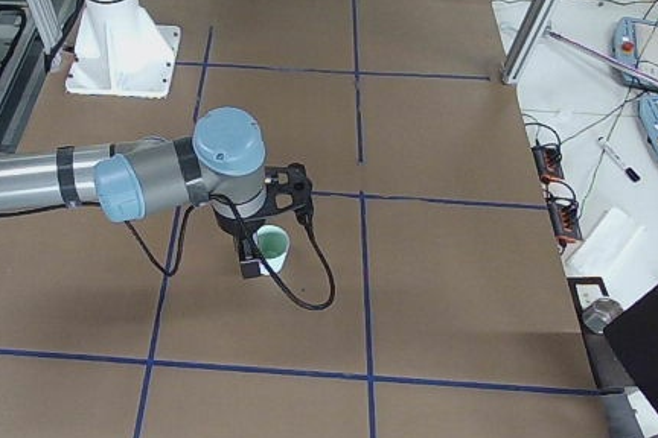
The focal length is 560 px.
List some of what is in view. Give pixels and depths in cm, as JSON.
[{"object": "white pedestal column with base", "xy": [122, 50], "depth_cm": 138.3}]
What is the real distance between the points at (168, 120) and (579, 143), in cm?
105.9
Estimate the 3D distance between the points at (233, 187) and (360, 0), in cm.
119.7
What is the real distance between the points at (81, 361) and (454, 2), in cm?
139.9
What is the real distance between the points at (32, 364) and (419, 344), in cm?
70.9
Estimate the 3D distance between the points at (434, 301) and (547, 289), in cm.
22.8
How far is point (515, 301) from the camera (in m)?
1.092
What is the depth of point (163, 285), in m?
1.114
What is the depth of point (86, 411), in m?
0.977
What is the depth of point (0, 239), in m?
1.171
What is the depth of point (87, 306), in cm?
108.6
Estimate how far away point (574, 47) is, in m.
1.679
